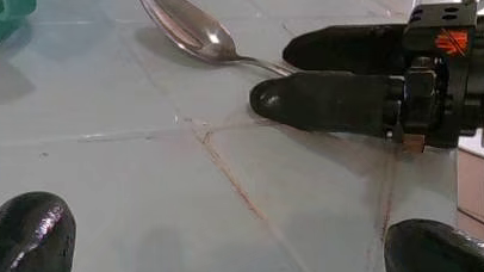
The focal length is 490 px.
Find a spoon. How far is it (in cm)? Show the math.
Location: (196, 32)
Opposite edges: (200, 58), (221, 25)
Size in the image = sqrt((221 - 200)**2 + (58 - 25)**2) = 39 px
Actual size ~ 2.2 cm
Depth = focal length * actual size / size in the image = 490 * 2.2 / 39 = 27.6 cm
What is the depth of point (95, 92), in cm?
24.5
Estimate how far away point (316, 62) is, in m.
0.274
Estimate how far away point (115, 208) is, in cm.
19.2
